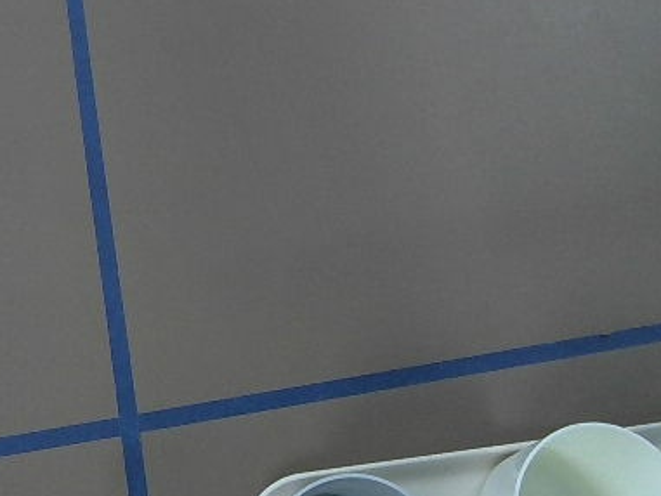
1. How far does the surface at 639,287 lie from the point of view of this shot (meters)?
0.475m
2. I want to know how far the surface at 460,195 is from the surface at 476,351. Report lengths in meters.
0.092m
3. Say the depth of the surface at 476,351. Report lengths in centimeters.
45.3cm
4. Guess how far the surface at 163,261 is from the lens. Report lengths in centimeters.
44.7cm
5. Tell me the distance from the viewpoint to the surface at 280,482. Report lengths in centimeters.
40.6cm
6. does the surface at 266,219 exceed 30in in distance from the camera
nope
